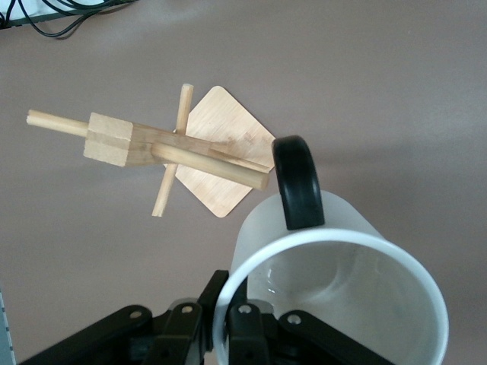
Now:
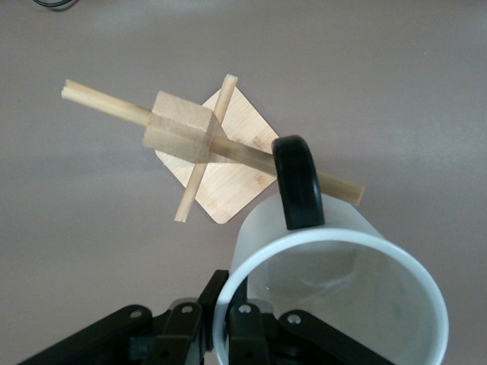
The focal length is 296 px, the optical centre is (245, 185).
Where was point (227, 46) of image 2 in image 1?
[212, 50]
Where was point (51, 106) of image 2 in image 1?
hidden
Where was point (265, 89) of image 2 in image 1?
[252, 86]
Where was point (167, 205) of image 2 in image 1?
[171, 204]
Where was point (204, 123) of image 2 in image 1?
[128, 134]
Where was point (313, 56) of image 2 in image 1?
[294, 49]
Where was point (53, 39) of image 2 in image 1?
[60, 64]
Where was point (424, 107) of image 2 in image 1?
[413, 86]
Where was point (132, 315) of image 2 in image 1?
on the gripper
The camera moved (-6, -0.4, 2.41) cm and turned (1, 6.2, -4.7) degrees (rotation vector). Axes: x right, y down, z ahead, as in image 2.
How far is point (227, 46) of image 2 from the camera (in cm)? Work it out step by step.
Same point in image 1: (212, 50)
Lens distortion: small
Corrected for the turn = (212, 50) rotated by (-1, -6.2, 4.7) degrees = (191, 51)
Parallax in x = 191 − 227 = -36 px
Pixels from centre = 191 − 245 = -54 px
Depth = (focal length × move right − pixels from centre × move ahead) ÷ parallax = (296 × (-6) − (-54) × 2.41) ÷ (-36) = (-1776 − (-130.14)) ÷ (-36) = -1645.86 ÷ (-36) = 45.7 cm
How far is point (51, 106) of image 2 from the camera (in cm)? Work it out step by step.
Same point in image 1: hidden, so can't triangulate
Estimated depth ≈ 46.0 cm
